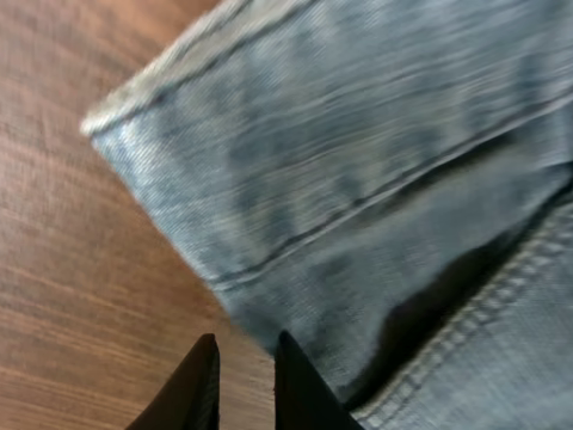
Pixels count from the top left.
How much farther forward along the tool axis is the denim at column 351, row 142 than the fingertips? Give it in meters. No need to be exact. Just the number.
0.01
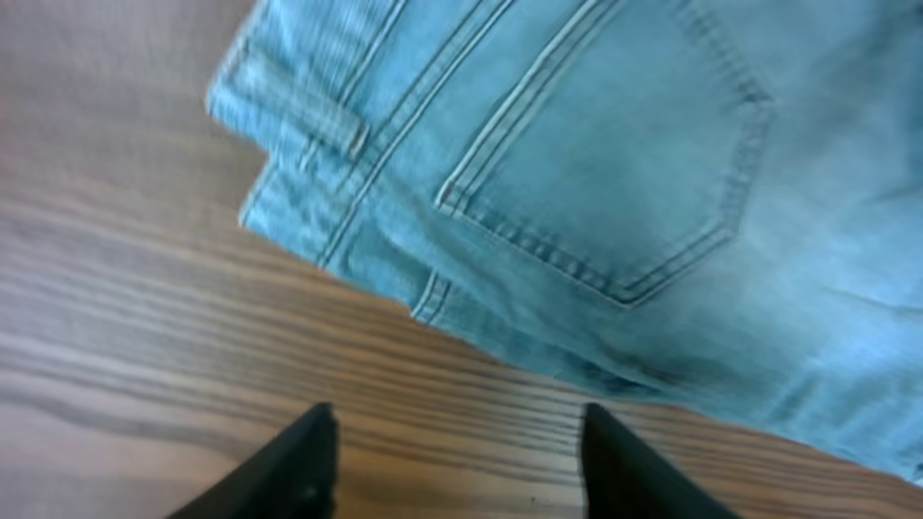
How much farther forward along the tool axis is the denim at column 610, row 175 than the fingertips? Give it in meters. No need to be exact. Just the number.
0.13
